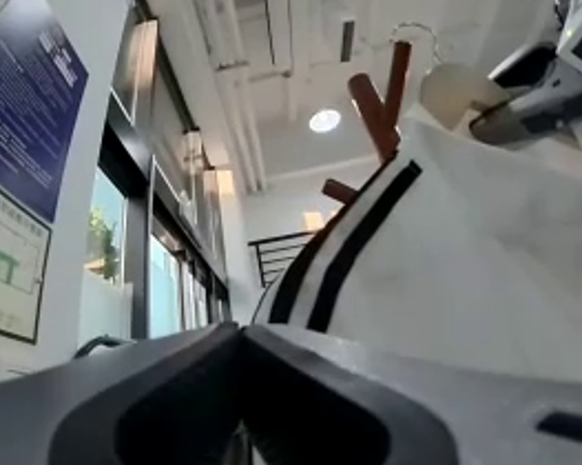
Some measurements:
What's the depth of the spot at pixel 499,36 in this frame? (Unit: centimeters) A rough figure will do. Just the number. 501
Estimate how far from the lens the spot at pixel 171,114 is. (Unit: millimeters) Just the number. 3480
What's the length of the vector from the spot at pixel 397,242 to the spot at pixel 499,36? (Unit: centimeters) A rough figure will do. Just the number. 701
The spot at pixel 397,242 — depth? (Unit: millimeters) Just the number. 201
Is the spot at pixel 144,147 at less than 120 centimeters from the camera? No.
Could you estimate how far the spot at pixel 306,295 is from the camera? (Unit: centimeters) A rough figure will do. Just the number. 19
